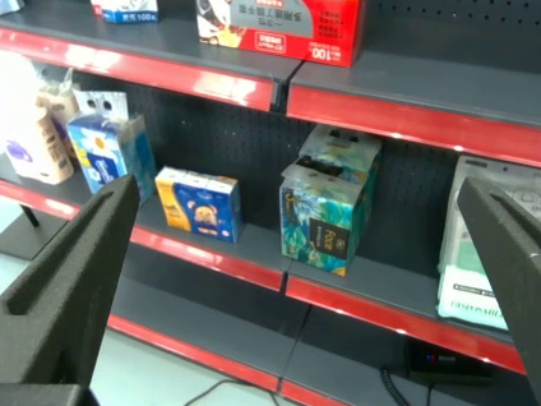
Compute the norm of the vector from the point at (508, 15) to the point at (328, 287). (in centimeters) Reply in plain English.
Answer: In the real scene, the point at (508, 15) and the point at (328, 287) are separated by 53.6 centimeters, point to point.
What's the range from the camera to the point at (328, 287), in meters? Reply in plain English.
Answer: The point at (328, 287) sits 0.771 meters from the camera.
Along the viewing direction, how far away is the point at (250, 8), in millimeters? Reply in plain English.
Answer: The depth of the point at (250, 8) is 566 millimeters.
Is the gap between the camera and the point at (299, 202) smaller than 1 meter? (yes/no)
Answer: yes
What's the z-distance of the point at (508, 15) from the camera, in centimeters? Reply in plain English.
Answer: The depth of the point at (508, 15) is 64.5 centimeters.
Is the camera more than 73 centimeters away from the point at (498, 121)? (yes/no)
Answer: no
